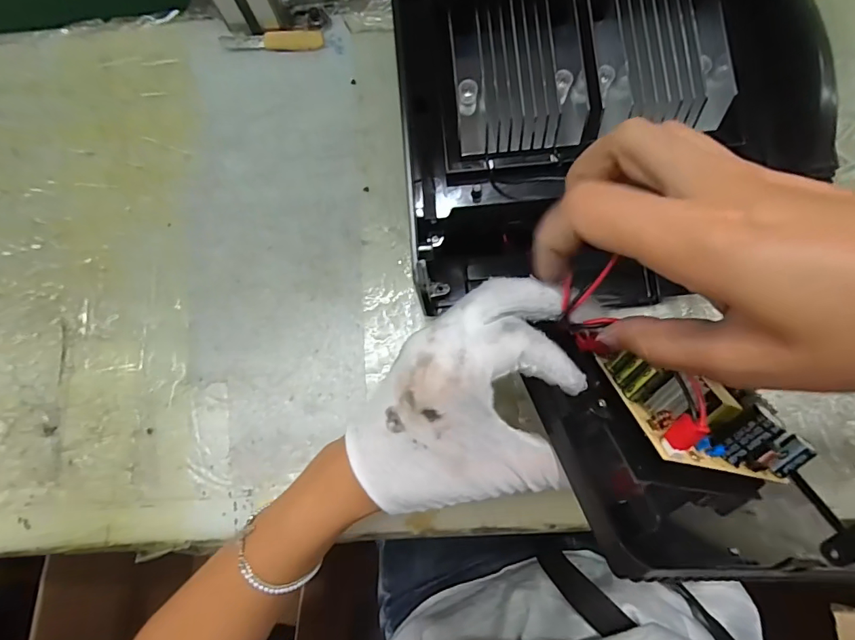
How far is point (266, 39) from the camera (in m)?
0.36
